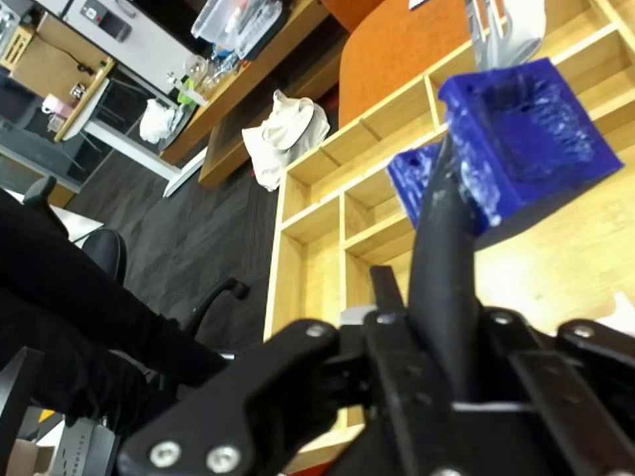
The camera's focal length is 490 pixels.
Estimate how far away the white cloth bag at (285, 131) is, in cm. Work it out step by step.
Real size ≈ 34.7 cm
Edges: (253, 170), (311, 100)
Size in pixels = √((311 − 253)² + (170 − 100)²) = 91 px
Distance from the camera = focal length × real size / size in pixels = 490 × 34.7 / 91 = 186.8 cm
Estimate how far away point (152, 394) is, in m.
1.01
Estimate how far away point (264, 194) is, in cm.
201.8
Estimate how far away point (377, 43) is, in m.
0.90
